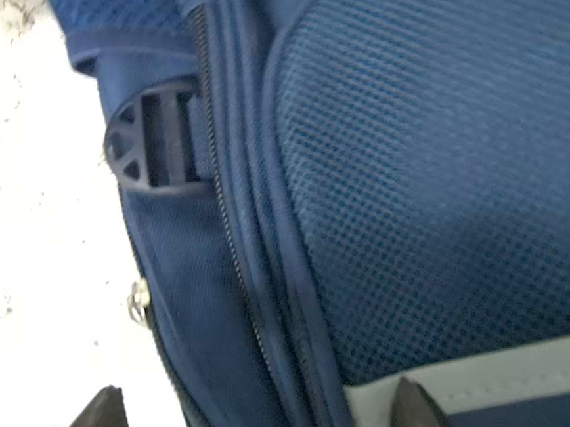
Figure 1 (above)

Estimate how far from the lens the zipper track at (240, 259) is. 12.3 cm.
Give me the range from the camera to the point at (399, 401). 9.8 cm.
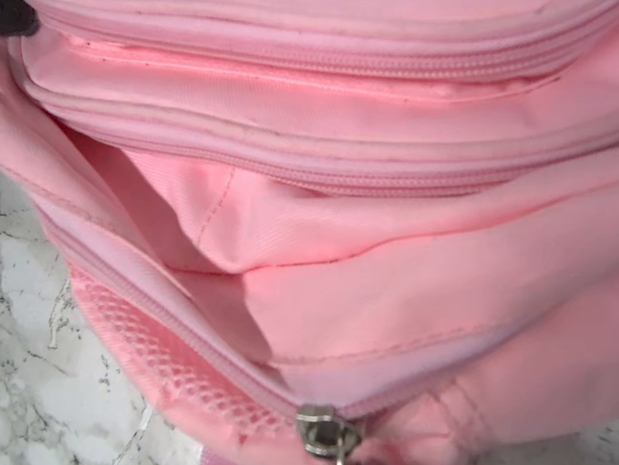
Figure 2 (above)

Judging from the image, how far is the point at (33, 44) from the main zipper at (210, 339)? 13.1 cm.
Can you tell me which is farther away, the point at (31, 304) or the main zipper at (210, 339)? The point at (31, 304).
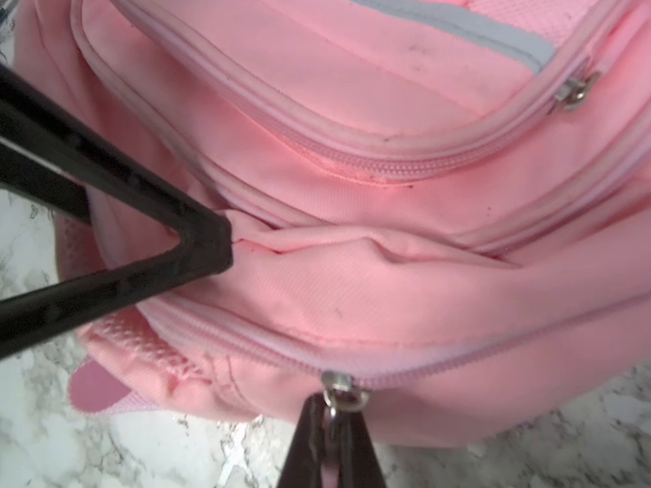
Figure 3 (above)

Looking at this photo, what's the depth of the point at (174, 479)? 14.1 cm.
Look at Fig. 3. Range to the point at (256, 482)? 13.2 cm.
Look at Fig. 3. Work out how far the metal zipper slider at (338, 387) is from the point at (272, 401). 2.6 cm.
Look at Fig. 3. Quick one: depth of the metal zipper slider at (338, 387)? 9.4 cm.
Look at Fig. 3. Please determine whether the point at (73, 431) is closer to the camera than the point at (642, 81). No.
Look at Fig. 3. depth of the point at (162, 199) 9.1 cm.
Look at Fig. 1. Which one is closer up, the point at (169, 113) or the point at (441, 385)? The point at (441, 385).
